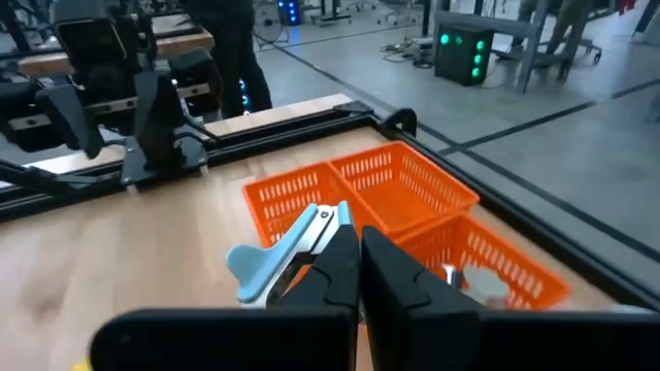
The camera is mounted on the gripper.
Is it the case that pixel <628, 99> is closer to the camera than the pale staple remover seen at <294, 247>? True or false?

False.

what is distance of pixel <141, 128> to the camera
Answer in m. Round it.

0.30m.

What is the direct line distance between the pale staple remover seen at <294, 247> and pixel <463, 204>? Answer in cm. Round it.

27cm.

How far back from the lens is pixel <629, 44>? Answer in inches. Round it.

155in.

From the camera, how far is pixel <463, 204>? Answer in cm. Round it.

34cm.

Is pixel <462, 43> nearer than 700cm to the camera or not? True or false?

True.

